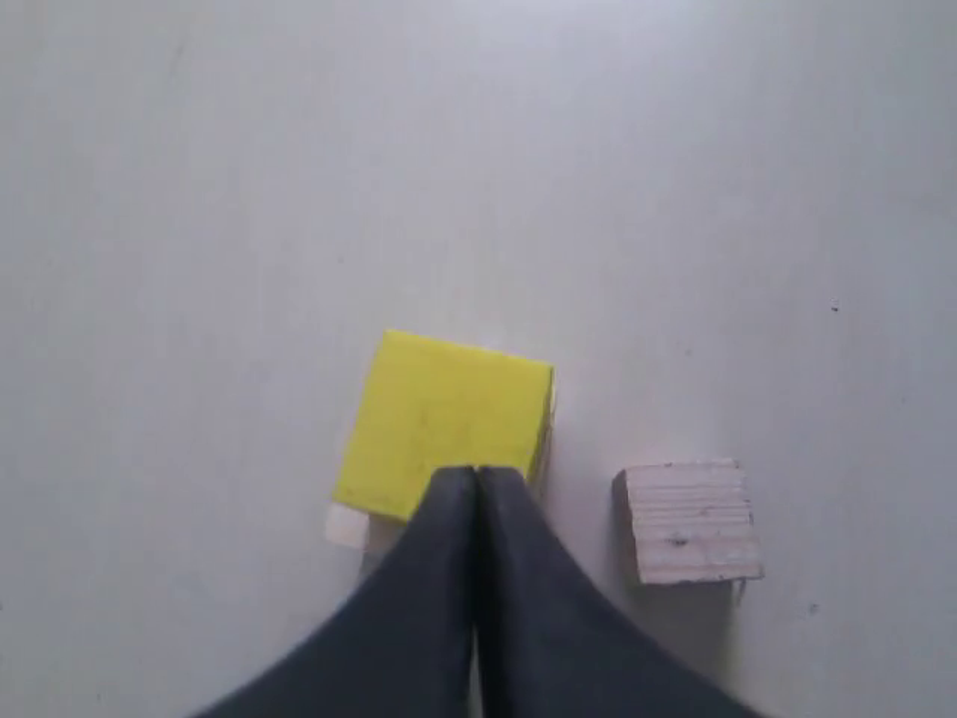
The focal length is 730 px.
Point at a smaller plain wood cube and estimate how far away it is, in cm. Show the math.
Location: (685, 522)
Edge pixels: (682, 464), (691, 580)
Span in the image = sqrt((691 - 682)^2 + (580 - 464)^2) = 116 px
Real span: about 4.7 cm
Distance = focal length * real span / span in the image = 730 * 4.7 / 116 = 29.6 cm
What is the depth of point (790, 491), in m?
0.360
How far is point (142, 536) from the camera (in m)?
0.372
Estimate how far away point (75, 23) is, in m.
0.482
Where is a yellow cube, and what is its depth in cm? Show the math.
Location: (443, 403)
Edge pixels: (357, 414), (538, 456)
Span in the image = sqrt((538 - 357)^2 + (456 - 414)^2) = 186 px
Real span: about 6.0 cm
Distance = focal length * real span / span in the image = 730 * 6.0 / 186 = 23.5 cm
